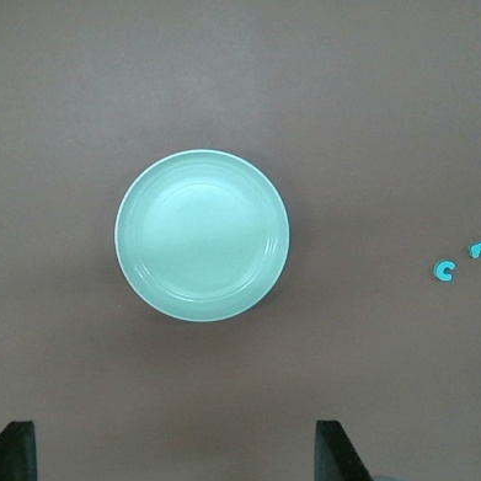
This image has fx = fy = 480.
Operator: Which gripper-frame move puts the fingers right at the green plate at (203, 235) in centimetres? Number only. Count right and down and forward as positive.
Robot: (+0.6, -4.6, +40.0)
